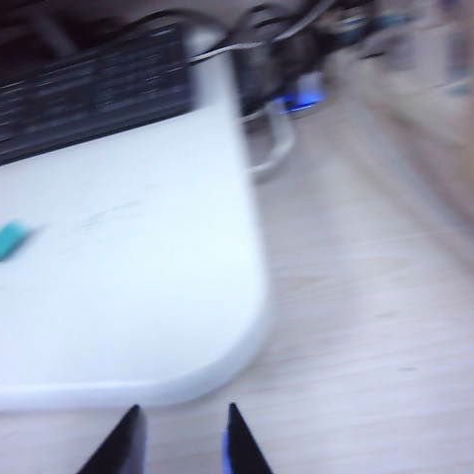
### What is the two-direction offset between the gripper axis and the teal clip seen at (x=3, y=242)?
Move 12.9 centimetres left and 6.2 centimetres down.

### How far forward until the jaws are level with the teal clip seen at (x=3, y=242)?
16.2 centimetres or so.

